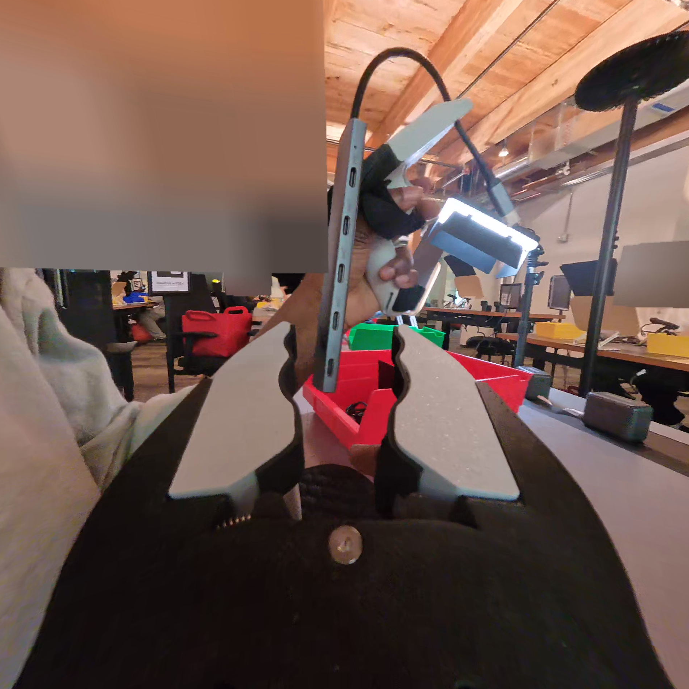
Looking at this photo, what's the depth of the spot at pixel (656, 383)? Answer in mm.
1408mm

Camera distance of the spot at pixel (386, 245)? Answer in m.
0.216m

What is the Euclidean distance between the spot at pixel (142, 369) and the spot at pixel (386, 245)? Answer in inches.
139.0in

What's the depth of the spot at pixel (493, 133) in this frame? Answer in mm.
3777mm

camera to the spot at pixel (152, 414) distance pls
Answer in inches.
10.2in

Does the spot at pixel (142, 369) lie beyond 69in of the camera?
yep

